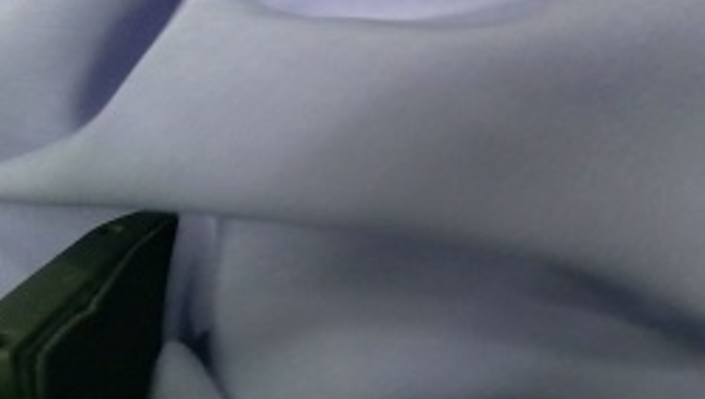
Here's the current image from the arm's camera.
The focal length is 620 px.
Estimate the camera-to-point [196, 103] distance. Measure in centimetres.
7.9 centimeters
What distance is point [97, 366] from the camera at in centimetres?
7.3 centimeters
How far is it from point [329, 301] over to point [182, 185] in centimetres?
2.4 centimeters
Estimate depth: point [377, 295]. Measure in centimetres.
7.6 centimeters
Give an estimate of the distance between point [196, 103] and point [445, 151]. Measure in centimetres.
3.2 centimeters
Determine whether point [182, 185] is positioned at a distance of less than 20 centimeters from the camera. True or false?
True
